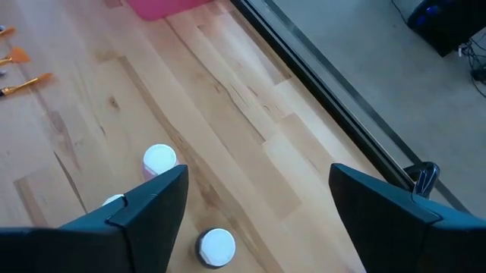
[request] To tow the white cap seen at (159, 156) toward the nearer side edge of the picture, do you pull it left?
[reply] yes
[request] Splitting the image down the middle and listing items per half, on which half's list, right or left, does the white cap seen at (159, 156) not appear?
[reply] right
